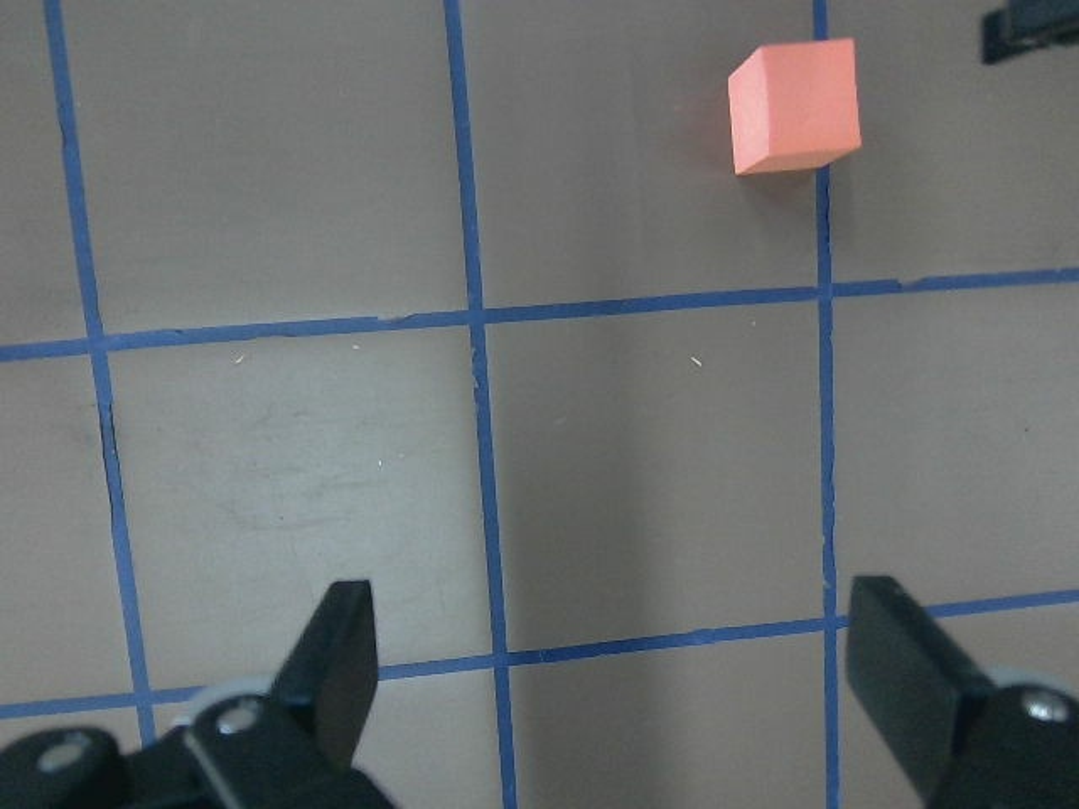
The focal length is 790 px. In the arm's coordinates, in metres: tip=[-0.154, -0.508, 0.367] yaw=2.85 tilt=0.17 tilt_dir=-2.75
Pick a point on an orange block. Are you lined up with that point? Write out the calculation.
Orange block: pixel (793, 91)
Going straight down, the gripper lands at: (512, 403)
Offset right in the image ≈ 0.166 m
Offset up in the image ≈ 0.189 m
Image right, in the arm's axes = (cos(yaw), sin(yaw)) = (cos(2.85), sin(2.85)) = (-0.958, 0.287)
Image up, in the arm's axes = (-sin(yaw), cos(yaw)) = (-0.287, -0.958)
Move = offset right × image right + offset up × image up = 0.166 × (-0.958, 0.287) + 0.189 × (-0.287, -0.958) = (-0.213, -0.133) m
Target = tip + move = (-0.154, -0.508) + (-0.213, -0.133) = (-0.367, -0.641) m
Distance to move = √((-0.213)² + (-0.133)²) = 0.251 m
Lined up (within 0.02 m)? 0.251 ≥ 0.02, so no
